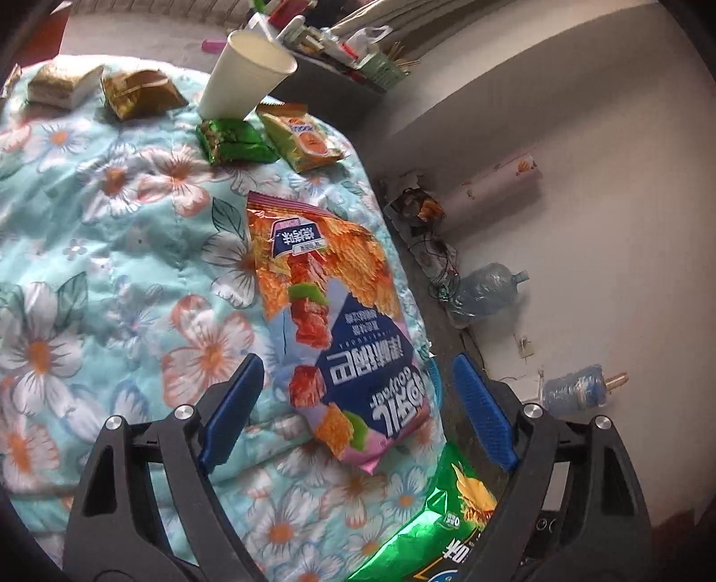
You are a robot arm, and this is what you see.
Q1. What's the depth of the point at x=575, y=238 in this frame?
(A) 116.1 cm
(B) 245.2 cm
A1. A

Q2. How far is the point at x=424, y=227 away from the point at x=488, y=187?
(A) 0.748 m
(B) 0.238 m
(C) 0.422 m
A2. C

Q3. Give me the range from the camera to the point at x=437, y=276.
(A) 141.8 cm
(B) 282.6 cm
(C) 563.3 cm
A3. A

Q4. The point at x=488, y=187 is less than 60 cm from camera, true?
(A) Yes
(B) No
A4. B

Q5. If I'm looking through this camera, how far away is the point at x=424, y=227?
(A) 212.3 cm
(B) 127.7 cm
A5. B

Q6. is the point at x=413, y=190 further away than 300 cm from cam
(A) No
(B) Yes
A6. A

